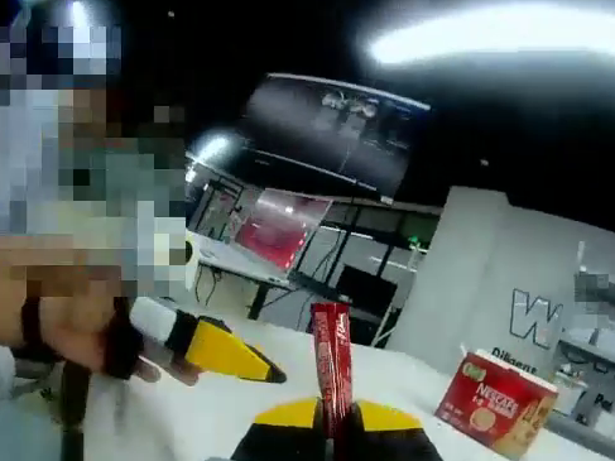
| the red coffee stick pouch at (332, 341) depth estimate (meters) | 0.116 |
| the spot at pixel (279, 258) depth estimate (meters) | 0.710 |
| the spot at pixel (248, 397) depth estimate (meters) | 0.299 |
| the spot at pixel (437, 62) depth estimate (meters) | 1.599 |
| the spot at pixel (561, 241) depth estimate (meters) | 1.801 |
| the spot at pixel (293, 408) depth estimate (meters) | 0.088 |
